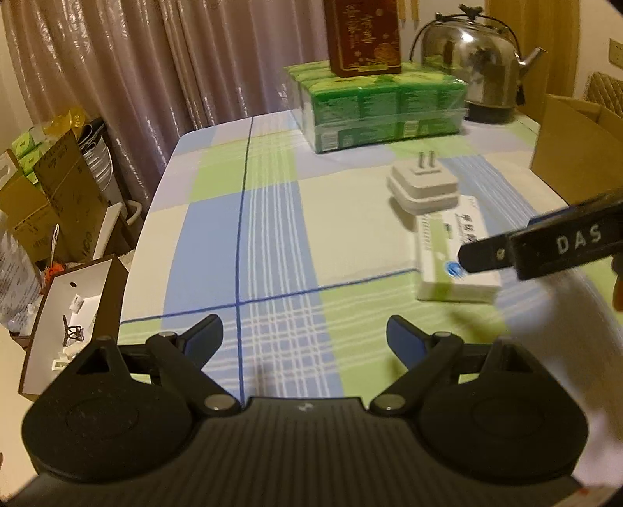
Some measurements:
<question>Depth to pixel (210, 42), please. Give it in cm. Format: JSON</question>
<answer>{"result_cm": 101.3}</answer>
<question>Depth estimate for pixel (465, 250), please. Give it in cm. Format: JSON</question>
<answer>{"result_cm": 15.7}</answer>
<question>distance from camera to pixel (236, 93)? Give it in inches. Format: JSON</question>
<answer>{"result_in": 47.3}</answer>
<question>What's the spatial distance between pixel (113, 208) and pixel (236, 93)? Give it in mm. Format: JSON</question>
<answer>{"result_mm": 765}</answer>
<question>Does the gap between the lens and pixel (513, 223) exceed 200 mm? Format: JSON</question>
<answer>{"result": true}</answer>
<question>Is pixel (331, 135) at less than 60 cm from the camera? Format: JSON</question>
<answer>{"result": true}</answer>
